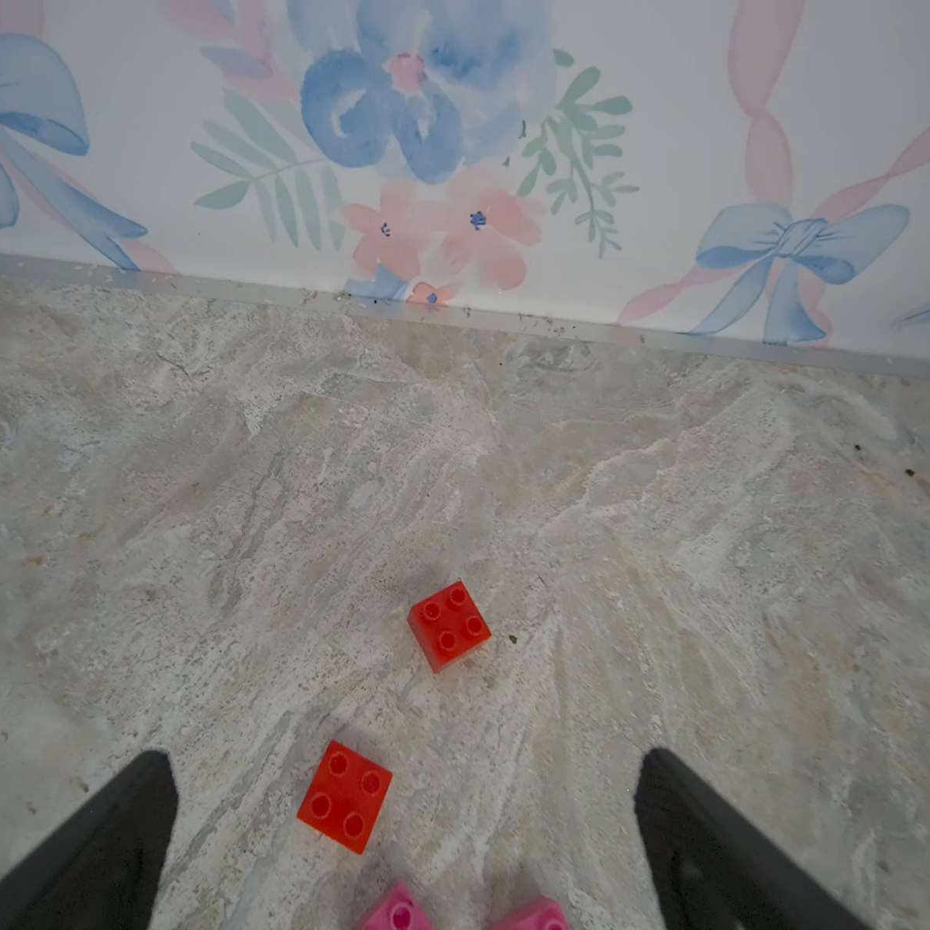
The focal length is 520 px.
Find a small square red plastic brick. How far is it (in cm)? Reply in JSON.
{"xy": [349, 786], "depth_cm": 22.7}
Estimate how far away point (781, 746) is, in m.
0.28
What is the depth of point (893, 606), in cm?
32.4
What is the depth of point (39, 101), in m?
0.32
